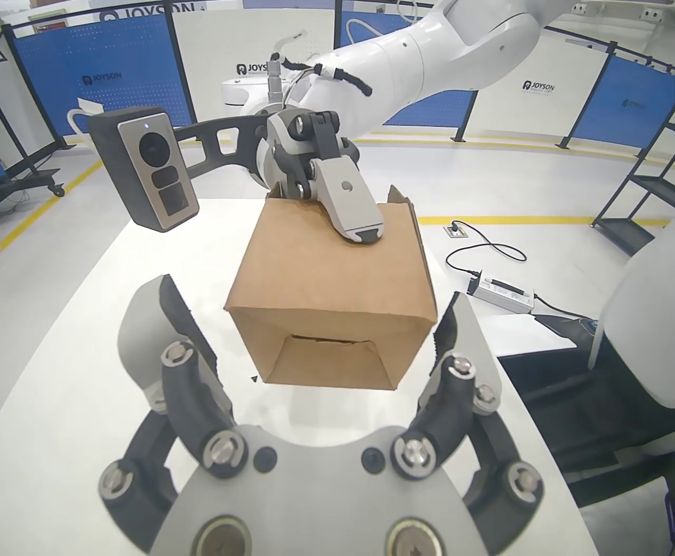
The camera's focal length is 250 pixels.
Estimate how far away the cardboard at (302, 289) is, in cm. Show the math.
Real span ≈ 7.9 cm
Edges: (230, 292), (432, 286)
Apparent span = √((432 - 230)² + (292 - 286)²) = 202 px
Depth = focal length · real span / apparent span = 250 · 7.9 / 202 = 9.8 cm
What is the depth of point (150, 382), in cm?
8.0
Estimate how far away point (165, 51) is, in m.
2.087
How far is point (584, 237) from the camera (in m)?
1.595
